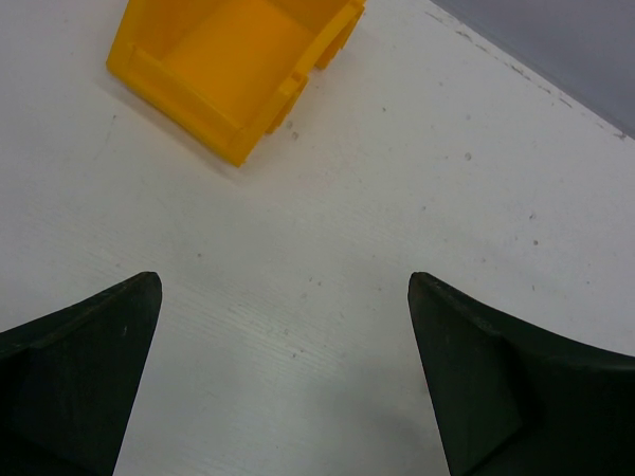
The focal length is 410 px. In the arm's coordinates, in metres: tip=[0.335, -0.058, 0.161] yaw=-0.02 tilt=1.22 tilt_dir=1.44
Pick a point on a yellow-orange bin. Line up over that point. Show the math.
Yellow-orange bin: at (219, 51)
Spot straight below the gripper: (222, 344)
Error right in the image: about -0.021 m
Error up in the image: about 0.243 m
Image right, in the arm's axes = (cos(yaw), sin(yaw)) = (cos(-0.02), sin(-0.02)) = (1.000, -0.020)
Image up, in the arm's axes = (-sin(yaw), cos(yaw)) = (0.020, 1.000)
Move = error right * image right + error up * image up = -0.021 * (1.000, -0.020) + 0.243 * (0.020, 1.000) = (-0.016, 0.243) m
Target = tip + move = (0.335, -0.058) + (-0.016, 0.243) = (0.319, 0.185) m
Distance to move = sqrt((-0.016)^2 + 0.243^2) = 0.244 m
Lined up to begin with (within 0.02 m)? 0.244 >= 0.02, so no
